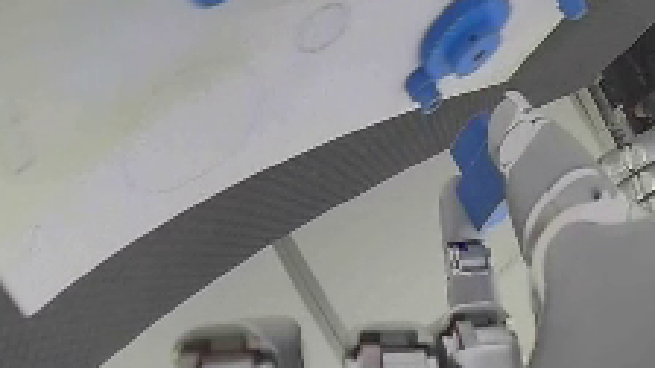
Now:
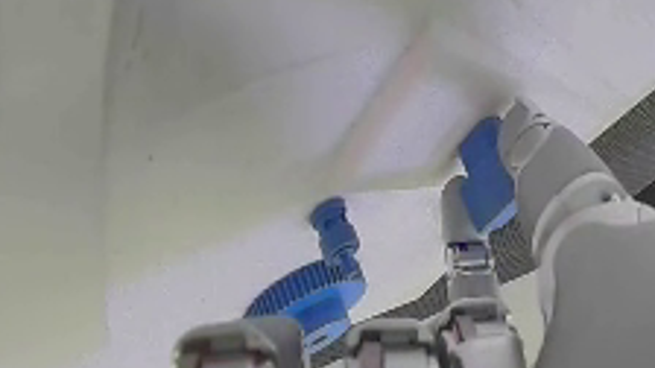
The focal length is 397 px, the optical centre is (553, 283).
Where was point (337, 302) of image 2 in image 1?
[491, 18]
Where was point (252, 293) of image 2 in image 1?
[435, 2]
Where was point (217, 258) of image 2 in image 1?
out of view
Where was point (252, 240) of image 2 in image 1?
out of view
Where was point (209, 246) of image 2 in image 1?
out of view
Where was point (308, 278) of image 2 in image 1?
out of view
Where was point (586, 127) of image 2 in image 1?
out of view
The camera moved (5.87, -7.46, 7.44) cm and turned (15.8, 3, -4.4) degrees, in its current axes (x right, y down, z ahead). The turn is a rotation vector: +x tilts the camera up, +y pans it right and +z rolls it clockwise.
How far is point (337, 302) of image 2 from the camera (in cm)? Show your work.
Match in image 1: (491, 18)
Lens distortion: too large to triangulate
Depth by eye ≈ 16.9 cm
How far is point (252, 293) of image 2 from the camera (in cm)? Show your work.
Match in image 1: (435, 2)
Lens distortion: too large to triangulate
Depth by eye ≈ 13.8 cm
